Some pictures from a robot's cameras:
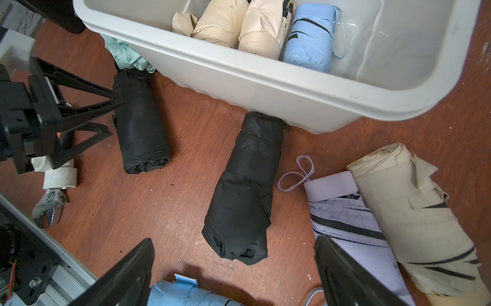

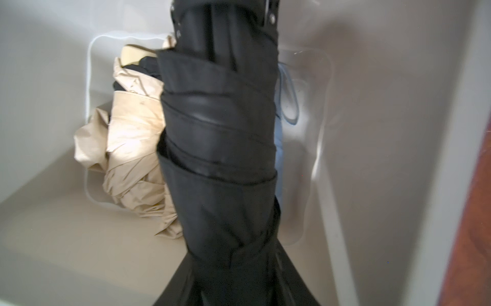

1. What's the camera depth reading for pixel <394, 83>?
3.4 inches
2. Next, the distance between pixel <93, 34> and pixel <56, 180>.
5.7 inches
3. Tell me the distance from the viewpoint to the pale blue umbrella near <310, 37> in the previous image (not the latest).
8.8 inches
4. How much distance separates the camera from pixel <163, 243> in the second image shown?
6.5 inches
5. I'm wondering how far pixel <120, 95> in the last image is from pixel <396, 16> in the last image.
8.8 inches
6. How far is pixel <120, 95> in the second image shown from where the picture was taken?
7.0 inches
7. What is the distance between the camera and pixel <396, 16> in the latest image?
3.5 inches
